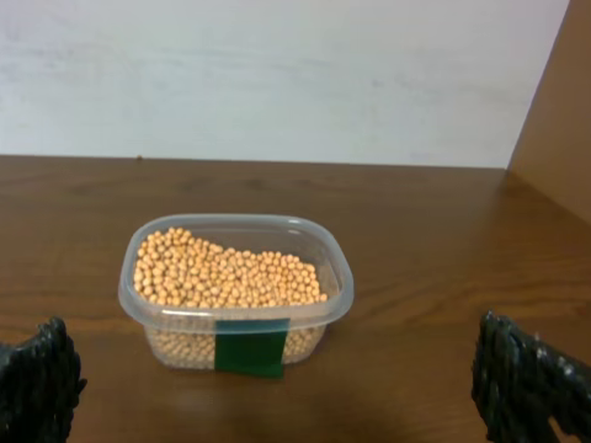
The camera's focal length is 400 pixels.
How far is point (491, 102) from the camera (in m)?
0.642
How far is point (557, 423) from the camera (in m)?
0.062
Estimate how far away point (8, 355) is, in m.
0.077
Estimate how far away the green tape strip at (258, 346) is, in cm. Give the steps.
True size ~ 4.4 cm
Endpoints: (215, 345), (282, 348)
Size in pixels = sqrt((282 - 215)**2 + (348 - 345)**2) = 67 px
Distance = focal length * true size / size in pixels = 400 * 4.4 / 67 = 26.3 cm
